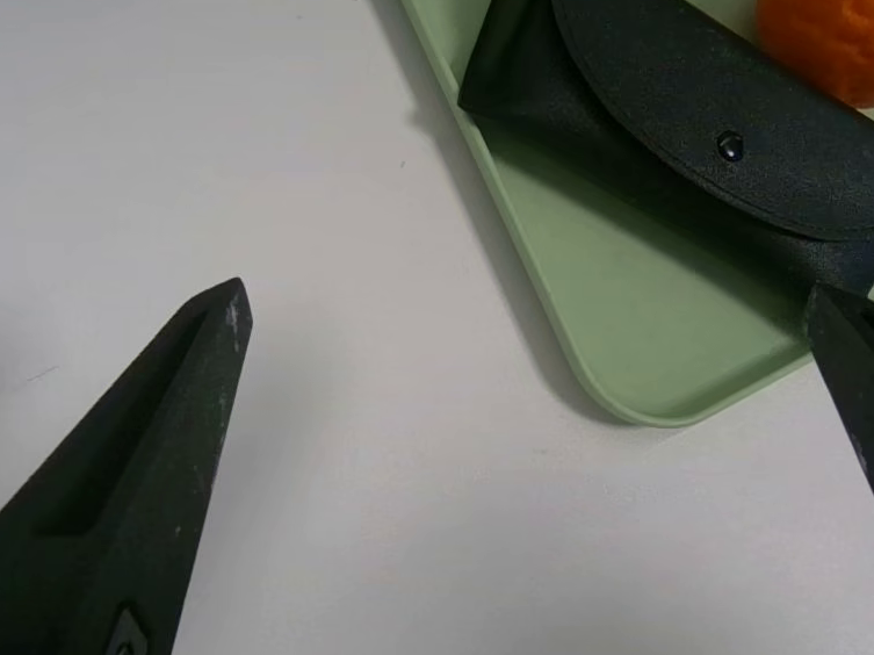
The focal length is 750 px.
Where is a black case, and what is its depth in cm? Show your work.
Location: (614, 74)
Opposite edges: (640, 207), (747, 42)
Apparent size = √((747 - 640)² + (207 - 42)²) = 197 px
Physical size ≈ 6.4 cm
Depth = focal length · physical size / apparent size = 750 · 6.4 / 197 = 24.4 cm
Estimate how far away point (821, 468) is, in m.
0.270
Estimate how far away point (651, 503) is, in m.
0.250
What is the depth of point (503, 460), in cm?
23.9
